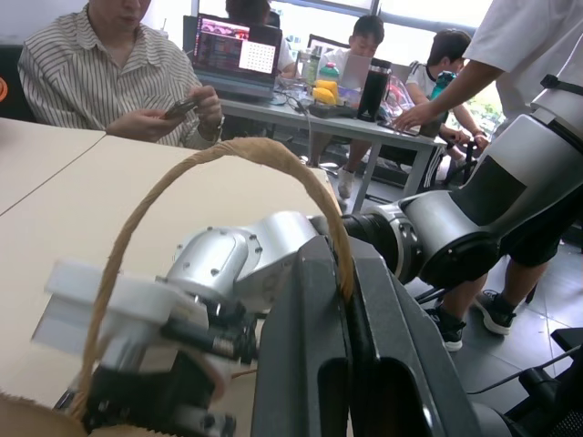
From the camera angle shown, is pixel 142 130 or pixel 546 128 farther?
pixel 142 130

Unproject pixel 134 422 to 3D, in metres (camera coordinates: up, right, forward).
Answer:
(-0.092, -0.073, 0.161)

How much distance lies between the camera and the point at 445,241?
0.277 m

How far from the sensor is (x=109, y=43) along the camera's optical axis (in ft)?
2.781

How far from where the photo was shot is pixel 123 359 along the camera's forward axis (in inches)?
5.78

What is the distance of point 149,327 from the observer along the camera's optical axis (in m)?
0.148

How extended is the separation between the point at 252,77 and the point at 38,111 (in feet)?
2.088

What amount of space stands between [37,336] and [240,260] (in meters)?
0.109

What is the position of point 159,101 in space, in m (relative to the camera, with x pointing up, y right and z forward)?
(0.308, -0.347, 0.919)

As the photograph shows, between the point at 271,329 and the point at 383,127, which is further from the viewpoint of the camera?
the point at 383,127

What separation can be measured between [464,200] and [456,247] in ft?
0.147

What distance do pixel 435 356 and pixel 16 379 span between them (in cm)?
30.6

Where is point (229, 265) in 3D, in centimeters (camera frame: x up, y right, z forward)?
(-2.7, -4.0, 21.9)

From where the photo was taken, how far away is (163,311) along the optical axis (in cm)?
15.0

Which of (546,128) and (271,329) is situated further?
(546,128)

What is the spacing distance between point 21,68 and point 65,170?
1.542 ft

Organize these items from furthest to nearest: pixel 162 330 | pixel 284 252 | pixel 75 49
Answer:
pixel 75 49 > pixel 284 252 > pixel 162 330

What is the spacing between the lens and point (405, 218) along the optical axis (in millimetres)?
298

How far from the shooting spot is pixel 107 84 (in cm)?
86.1

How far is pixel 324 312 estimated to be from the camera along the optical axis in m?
0.063

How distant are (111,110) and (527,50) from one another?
3.442ft

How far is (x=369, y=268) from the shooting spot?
0.074 metres

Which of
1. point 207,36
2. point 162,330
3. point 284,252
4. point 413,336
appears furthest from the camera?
point 207,36
